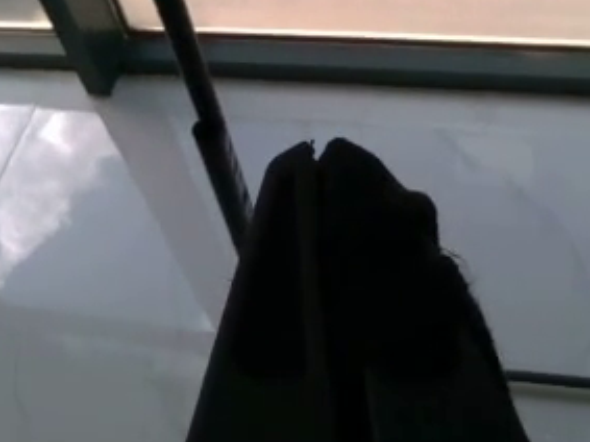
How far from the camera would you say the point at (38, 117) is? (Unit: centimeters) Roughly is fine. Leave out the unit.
160

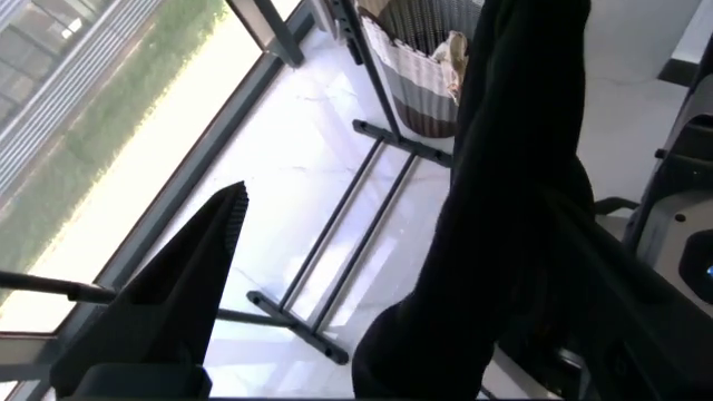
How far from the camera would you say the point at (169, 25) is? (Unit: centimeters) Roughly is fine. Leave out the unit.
126

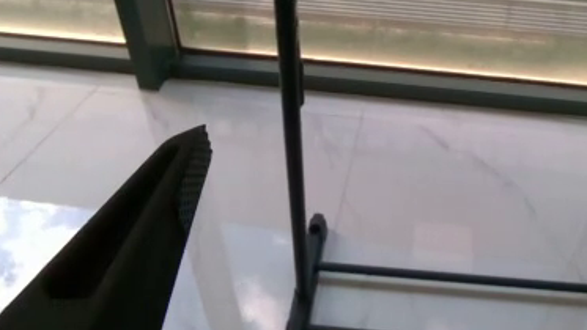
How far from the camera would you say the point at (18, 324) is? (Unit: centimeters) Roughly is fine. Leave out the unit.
14

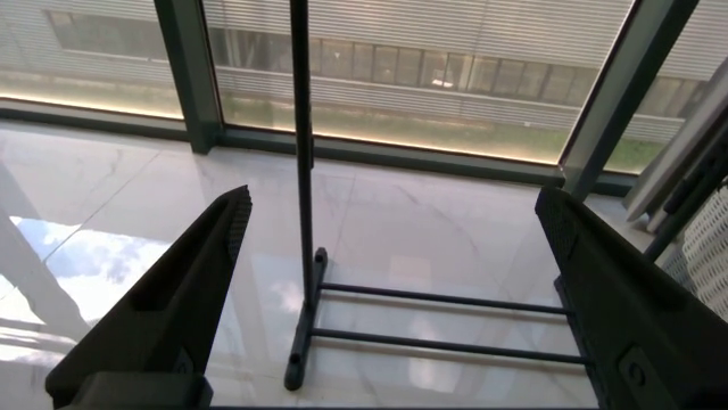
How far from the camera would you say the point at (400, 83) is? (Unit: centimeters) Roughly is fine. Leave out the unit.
139

